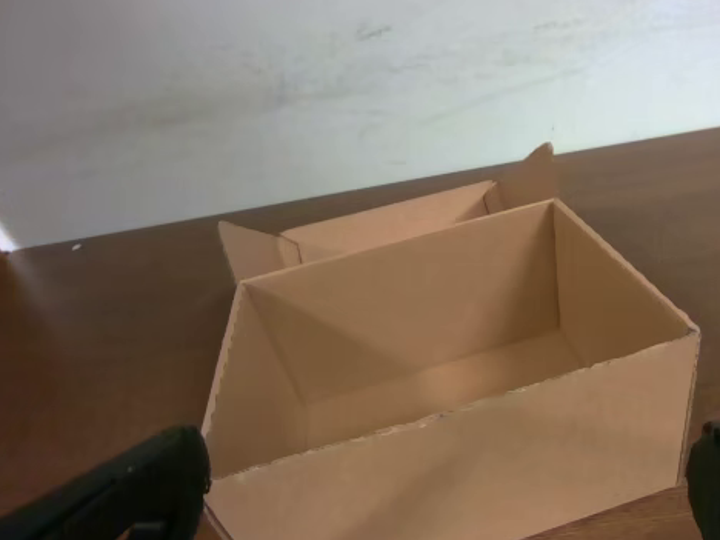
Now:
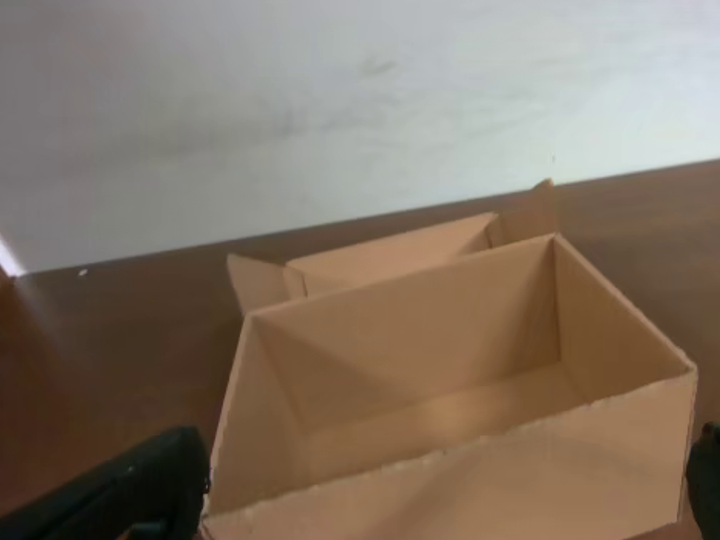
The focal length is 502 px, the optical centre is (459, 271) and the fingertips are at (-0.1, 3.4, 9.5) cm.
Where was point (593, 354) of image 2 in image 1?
[593, 320]
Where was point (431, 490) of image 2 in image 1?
[428, 454]
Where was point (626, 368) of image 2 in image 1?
[629, 332]
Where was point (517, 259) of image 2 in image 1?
[515, 223]
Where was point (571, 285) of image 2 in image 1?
[570, 249]
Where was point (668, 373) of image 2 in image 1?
[670, 335]
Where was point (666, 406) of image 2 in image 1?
[669, 369]
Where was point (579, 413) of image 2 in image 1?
[578, 374]
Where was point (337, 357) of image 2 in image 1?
[334, 326]
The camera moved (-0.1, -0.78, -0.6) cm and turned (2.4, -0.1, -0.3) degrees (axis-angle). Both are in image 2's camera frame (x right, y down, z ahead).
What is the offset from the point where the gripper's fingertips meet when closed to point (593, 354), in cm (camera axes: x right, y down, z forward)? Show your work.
Same point in image 1: (593, 320)
Lens distortion: small
Corrected for the turn = (593, 320) rotated by (-2.4, 0.1, 0.3) degrees = (594, 342)
Disparity in y = 342 - 354 = -12 px
Pixels from centre = 342 - 271 = 71 px
Depth = (focal length · move down - pixels from centre · move ahead) / disparity = (502 · (-0.78) - 71 · (-0.6)) / (-12) = (-391.56 - (-42.6)) / (-12) = -348.96 / (-12) = 29.1 cm
Right of the camera = (x - centre x) · depth / focal length = (593 - 459) · 29.1 / 502 = 7.8 cm
Down from the camera = (y - centre y) · depth / focal length = (354 - 271) · 29.1 / 502 = 4.8 cm
From the fingertips = (right, down, depth) - fingertips = (7.8, 4.8, 29.1) - (-0.1, 3.4, 9.5) = (7.9, 1.4, 19.6) cm
If I closed now, would that point be between the fingertips? no
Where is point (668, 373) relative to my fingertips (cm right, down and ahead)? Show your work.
Same point in image 1: (670, 335)
Lens distortion: small
Corrected for the turn = (670, 335) rotated by (-2.4, 0.1, 0.3) degrees = (672, 358)
Disparity in y = 358 - 373 = -15 px
Pixels from centre = 358 - 271 = 87 px
Depth = (focal length · move down - pixels from centre · move ahead) / disparity = (502 · (-0.78) - 87 · (-0.6)) / (-15) = (-391.56 - (-52.2)) / (-15) = -339.36 / (-15) = 22.6 cm
Right of the camera = (x - centre x) · depth / focal length = (668 - 459) · 22.6 / 502 = 9.4 cm
Down from the camera = (y - centre y) · depth / focal length = (373 - 271) · 22.6 / 502 = 4.6 cm
From the fingertips = (right, down, depth) - fingertips = (9.4, 4.6, 22.6) - (-0.1, 3.4, 9.5) = (9.5, 1.2, 13.1) cm
If I closed now, would that point be between the fingertips? no
